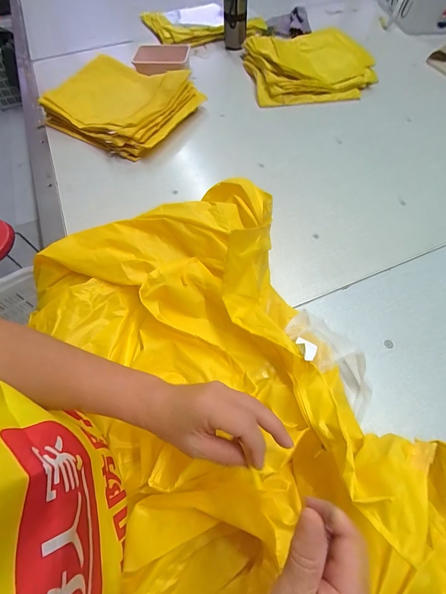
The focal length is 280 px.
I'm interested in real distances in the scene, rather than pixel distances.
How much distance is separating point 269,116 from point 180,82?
0.844 ft

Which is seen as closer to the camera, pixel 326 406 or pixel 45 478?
pixel 45 478

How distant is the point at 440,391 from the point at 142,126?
0.79m

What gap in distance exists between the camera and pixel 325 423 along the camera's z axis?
297 mm

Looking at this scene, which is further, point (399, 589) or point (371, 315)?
point (371, 315)

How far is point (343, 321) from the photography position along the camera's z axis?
1.571 feet

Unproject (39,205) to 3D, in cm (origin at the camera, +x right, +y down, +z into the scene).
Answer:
(-43.0, -21.6, 64.9)

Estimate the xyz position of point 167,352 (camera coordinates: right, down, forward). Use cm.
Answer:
(-8.7, 8.7, 43.6)

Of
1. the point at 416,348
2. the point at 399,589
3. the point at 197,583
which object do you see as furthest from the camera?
the point at 416,348

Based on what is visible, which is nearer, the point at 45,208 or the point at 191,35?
the point at 45,208

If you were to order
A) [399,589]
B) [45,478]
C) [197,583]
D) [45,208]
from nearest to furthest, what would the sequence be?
[45,478] < [399,589] < [197,583] < [45,208]

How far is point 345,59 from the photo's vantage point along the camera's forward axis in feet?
2.89

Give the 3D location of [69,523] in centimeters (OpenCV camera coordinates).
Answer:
(-10.7, 15.8, 19.3)

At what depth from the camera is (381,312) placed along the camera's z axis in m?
0.48

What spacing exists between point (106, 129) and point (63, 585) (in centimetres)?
79.0

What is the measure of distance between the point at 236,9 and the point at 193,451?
126.8cm

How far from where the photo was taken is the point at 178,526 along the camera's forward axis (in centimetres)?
31.0

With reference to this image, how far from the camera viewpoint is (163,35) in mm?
1015

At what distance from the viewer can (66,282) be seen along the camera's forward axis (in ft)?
1.59

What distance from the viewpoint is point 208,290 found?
1.468 ft

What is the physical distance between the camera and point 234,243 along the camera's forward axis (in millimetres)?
377

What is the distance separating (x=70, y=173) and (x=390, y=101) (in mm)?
899

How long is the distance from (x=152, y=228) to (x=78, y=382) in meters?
0.31
